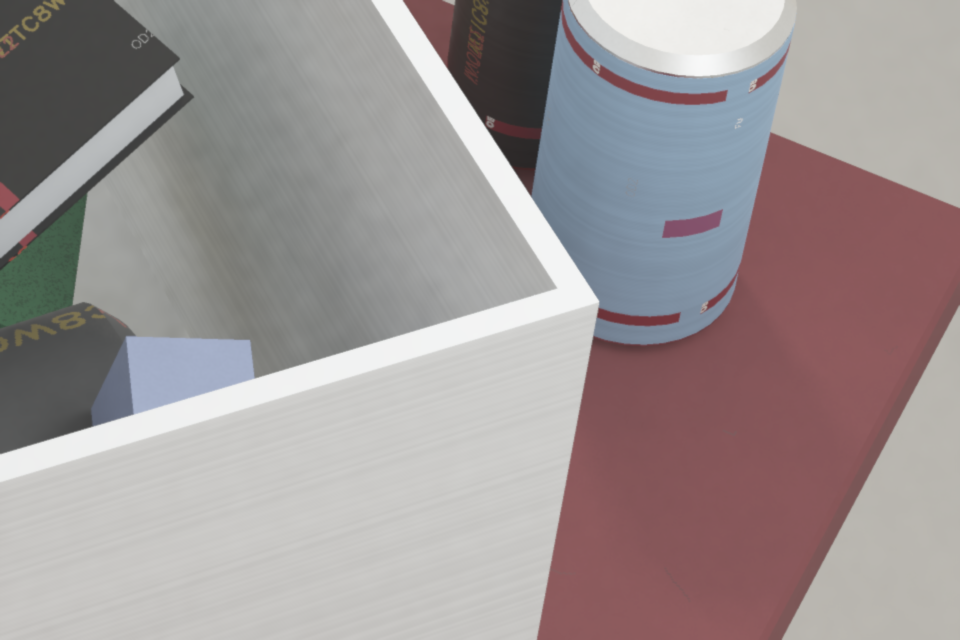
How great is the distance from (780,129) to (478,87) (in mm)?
949

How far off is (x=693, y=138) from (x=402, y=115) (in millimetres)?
177

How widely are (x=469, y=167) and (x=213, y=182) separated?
0.629 feet

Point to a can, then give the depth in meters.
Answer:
[659,153], 0.994 meters

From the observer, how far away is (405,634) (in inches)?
32.89

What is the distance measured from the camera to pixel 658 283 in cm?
103.5

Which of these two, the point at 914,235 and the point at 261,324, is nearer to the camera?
the point at 261,324

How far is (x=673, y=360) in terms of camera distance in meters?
1.058

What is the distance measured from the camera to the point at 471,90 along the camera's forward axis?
1.086m

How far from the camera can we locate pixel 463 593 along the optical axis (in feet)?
2.736

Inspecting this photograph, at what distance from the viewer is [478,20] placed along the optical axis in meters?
1.065

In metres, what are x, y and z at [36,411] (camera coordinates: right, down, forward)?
(-0.107, 0.022, 0.845)

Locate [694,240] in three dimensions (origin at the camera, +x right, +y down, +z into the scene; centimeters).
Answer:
(6.3, -2.3, 102.4)

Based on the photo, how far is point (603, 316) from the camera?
1.048 metres

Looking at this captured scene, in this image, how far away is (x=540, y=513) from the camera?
824mm

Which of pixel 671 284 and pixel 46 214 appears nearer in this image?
pixel 46 214

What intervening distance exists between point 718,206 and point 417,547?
0.239 m
